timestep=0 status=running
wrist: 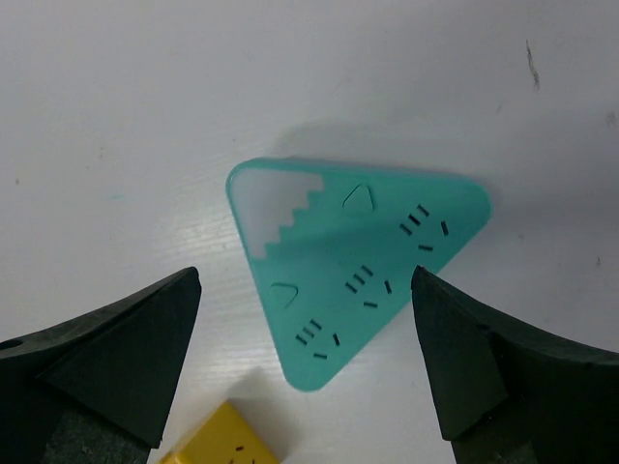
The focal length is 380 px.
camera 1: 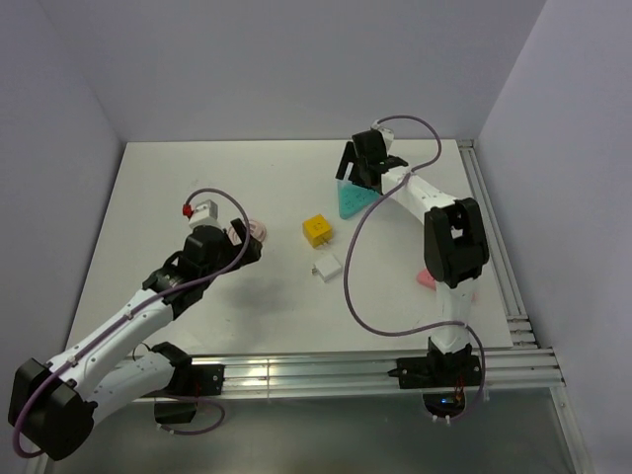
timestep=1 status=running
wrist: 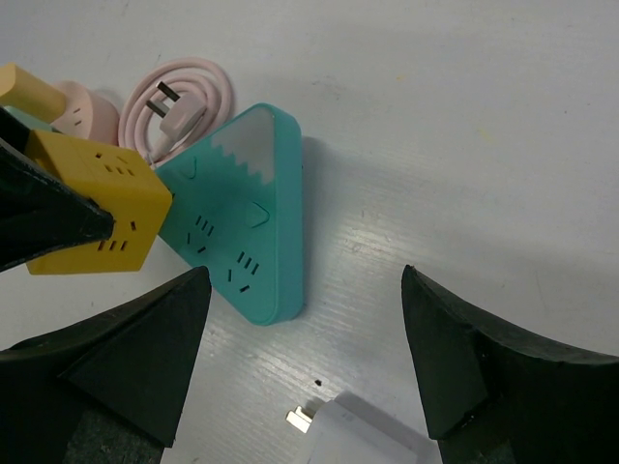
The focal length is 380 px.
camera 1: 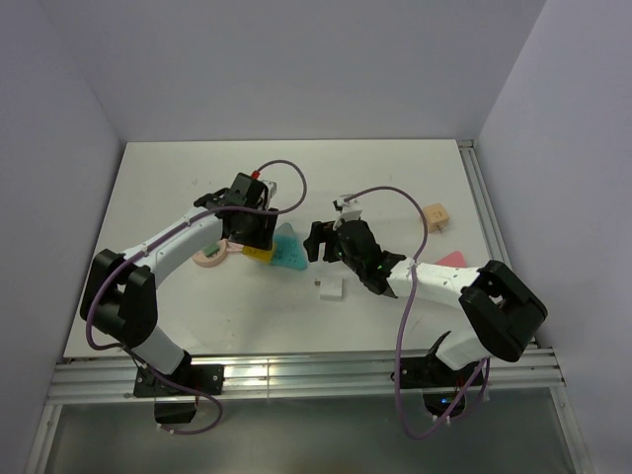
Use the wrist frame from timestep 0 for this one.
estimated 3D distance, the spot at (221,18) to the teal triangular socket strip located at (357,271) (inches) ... 7.1
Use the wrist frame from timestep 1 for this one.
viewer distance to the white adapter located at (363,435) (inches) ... 7.7
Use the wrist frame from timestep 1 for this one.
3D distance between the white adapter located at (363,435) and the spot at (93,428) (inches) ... 6.1
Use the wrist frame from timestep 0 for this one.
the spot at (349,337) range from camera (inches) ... 8.2
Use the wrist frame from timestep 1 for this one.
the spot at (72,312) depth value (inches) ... 12.3
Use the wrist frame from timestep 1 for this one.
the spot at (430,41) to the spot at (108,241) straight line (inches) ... 9.5
